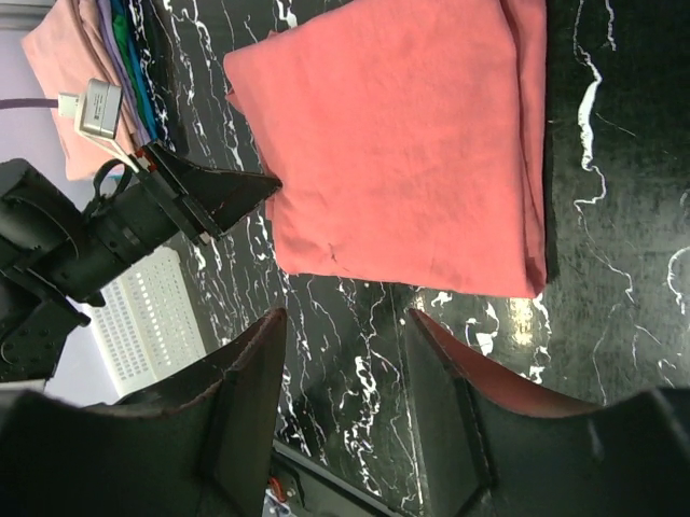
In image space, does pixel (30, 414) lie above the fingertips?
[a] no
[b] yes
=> [a]
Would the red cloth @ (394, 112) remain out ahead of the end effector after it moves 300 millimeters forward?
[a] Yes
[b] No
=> [b]
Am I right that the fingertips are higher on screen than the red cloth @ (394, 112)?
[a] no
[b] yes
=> [a]
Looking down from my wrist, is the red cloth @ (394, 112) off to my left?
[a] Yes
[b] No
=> [b]
